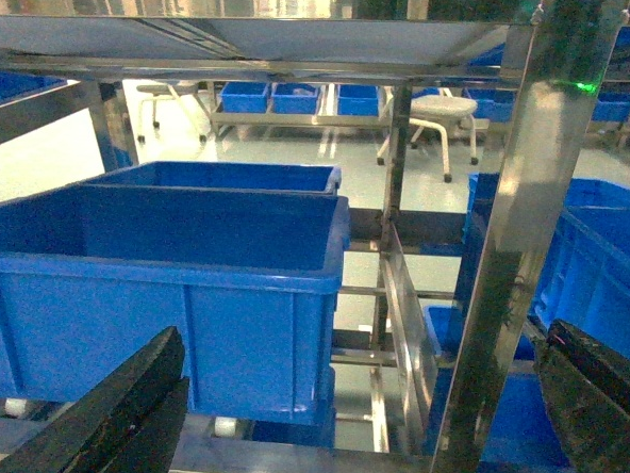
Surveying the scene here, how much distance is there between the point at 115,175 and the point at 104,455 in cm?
93.1

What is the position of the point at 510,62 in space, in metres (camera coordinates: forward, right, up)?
(0.222, 0.101, 0.091)

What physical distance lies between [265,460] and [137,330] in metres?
0.172

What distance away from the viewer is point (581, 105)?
0.209m

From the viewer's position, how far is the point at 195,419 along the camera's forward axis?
1.462ft

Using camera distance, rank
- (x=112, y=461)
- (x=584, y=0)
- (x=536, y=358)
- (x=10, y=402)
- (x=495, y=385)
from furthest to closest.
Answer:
(x=10, y=402) → (x=495, y=385) → (x=584, y=0) → (x=536, y=358) → (x=112, y=461)

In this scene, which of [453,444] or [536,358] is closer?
[536,358]

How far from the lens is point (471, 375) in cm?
30.2

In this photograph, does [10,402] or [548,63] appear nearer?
[548,63]

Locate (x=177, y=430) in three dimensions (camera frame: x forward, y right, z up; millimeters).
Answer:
(98, -31, -44)

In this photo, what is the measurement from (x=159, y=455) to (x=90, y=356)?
39.9 cm

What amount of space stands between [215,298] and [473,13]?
0.294 m

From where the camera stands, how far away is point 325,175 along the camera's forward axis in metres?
1.001

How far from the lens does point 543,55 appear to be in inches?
7.82

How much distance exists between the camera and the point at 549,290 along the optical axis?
58.1 centimetres

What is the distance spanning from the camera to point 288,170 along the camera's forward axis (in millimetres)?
1027

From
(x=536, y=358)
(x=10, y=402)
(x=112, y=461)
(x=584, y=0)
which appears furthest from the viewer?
(x=10, y=402)

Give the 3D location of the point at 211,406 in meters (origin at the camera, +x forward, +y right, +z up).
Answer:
(0.433, -0.105, -0.172)

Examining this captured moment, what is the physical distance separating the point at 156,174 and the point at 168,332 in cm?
102.9

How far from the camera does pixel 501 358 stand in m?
0.293

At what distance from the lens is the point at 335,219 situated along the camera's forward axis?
21.62 inches

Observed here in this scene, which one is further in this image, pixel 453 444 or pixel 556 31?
pixel 453 444

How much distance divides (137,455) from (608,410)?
0.285ft
